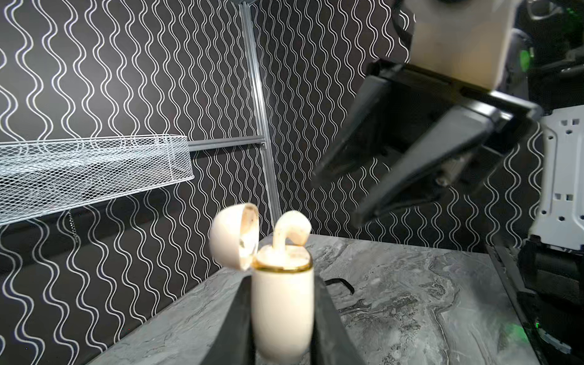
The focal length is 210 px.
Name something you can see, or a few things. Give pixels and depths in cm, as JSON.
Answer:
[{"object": "cream charging case", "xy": [282, 318], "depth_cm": 6.5}]

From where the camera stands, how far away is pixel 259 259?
0.236ft

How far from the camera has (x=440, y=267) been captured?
0.56m

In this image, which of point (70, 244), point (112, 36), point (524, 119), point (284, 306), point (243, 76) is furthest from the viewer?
point (243, 76)

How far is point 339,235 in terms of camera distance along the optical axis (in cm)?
87.0

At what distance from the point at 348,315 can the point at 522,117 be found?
454mm

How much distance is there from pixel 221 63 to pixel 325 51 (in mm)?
401

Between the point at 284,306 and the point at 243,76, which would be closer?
the point at 284,306

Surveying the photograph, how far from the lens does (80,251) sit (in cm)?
46.0

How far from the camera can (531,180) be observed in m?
0.54

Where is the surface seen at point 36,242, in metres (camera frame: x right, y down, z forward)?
(-0.505, 0.111, 0.407)

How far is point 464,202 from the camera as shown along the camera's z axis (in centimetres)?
62.4

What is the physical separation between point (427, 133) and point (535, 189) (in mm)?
676

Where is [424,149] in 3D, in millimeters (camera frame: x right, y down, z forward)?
(71, -17, 115)

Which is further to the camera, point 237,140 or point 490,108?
point 237,140

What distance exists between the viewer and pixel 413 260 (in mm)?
607

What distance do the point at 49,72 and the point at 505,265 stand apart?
1106 mm

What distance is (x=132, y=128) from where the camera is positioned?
1.798ft
